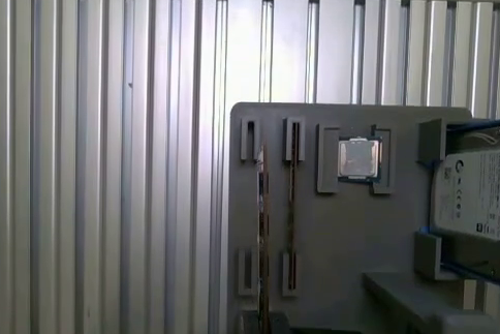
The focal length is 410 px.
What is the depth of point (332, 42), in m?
0.34
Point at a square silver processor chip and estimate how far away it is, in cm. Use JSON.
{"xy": [360, 154], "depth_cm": 33.3}
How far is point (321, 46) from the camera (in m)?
0.34
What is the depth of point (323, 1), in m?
0.34
